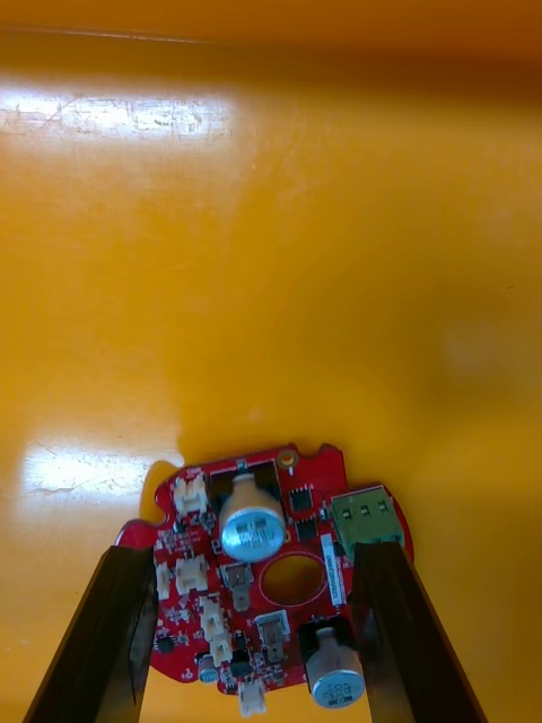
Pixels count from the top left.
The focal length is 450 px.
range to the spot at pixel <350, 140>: 9.7 centimeters
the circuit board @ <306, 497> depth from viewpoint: 12.4 centimeters
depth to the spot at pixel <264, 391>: 11.9 centimeters
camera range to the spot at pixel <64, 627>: 15.7 centimeters
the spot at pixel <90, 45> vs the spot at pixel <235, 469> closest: The spot at pixel <90, 45>
